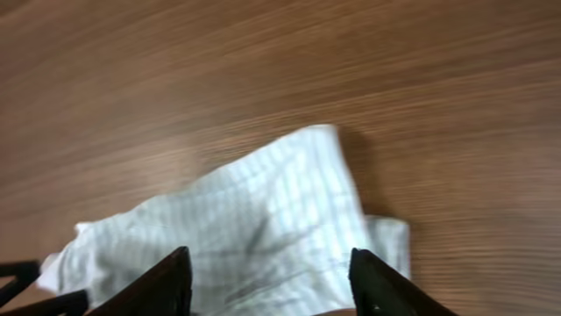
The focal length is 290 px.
- How far is the striped fabric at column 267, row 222 in front of your fingers, counting only the gripper's forward direction? Tell me briefly.
- 4.2 in from the fingertips.
- I need to line up with the striped fabric. How far sideways? Tell me briefly.
- 0.3 in left or so.
